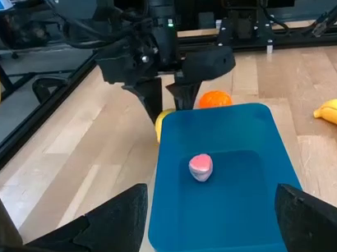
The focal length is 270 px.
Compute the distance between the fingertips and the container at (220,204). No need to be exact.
about 19 centimeters
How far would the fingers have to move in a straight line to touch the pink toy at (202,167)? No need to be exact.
about 20 centimeters
